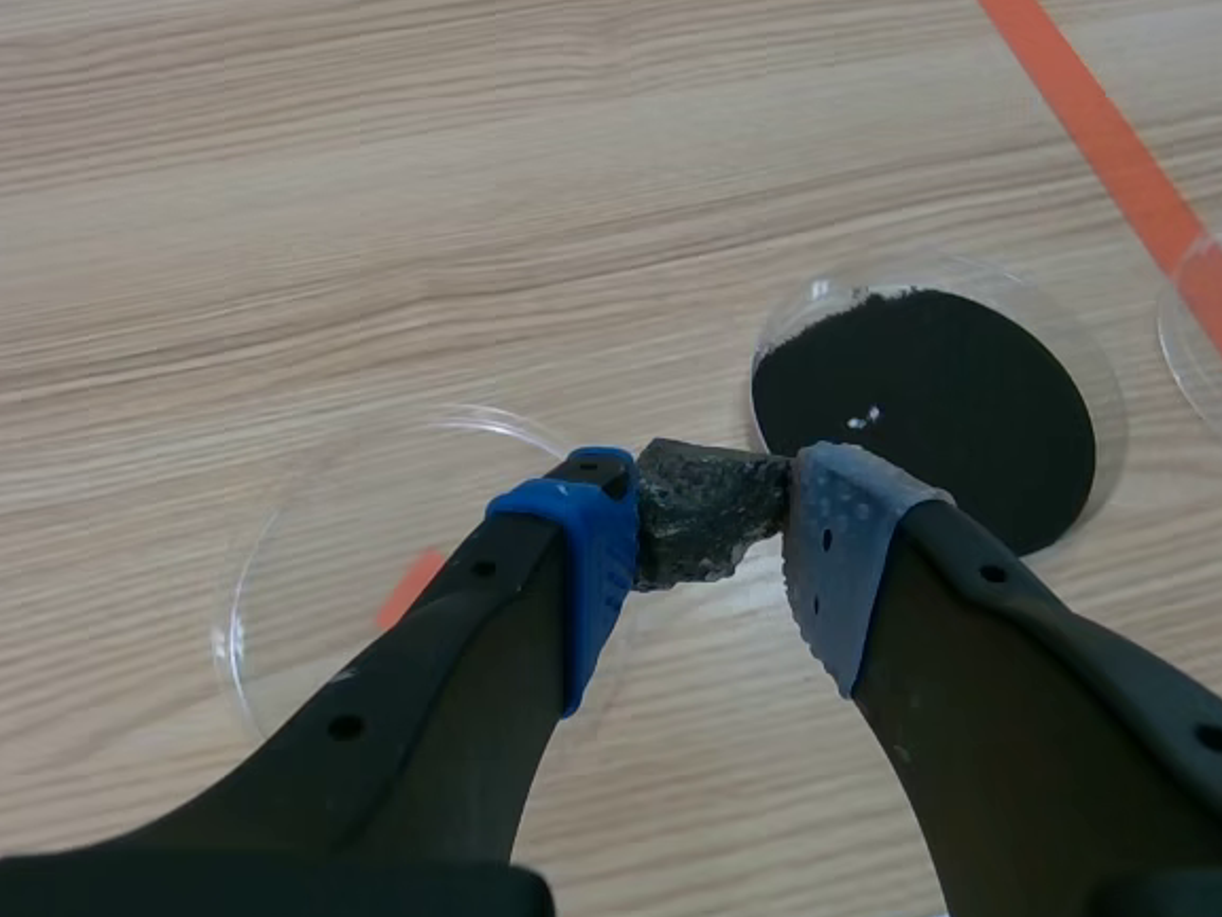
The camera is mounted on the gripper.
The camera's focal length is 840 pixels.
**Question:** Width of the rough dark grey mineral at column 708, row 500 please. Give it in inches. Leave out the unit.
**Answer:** 1.0

